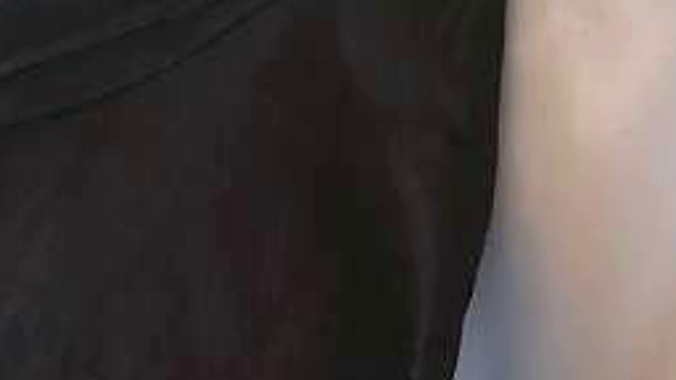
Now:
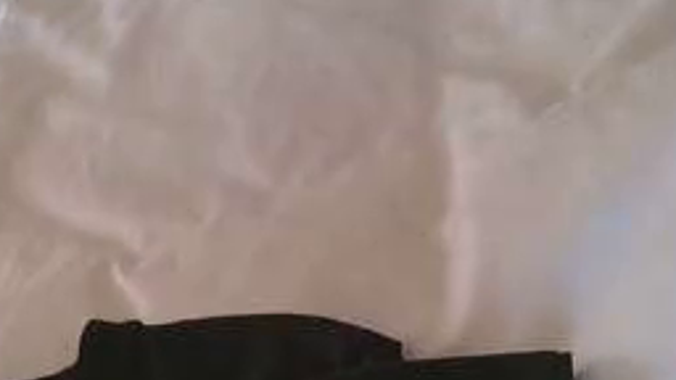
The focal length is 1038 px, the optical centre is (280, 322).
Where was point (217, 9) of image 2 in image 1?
out of view
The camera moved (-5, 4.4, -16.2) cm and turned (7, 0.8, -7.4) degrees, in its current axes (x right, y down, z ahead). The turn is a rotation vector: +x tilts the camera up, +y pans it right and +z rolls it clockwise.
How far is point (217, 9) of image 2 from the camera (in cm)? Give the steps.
Match in image 1: out of view, so can't triangulate
Estimated depth ≈ 71.0 cm
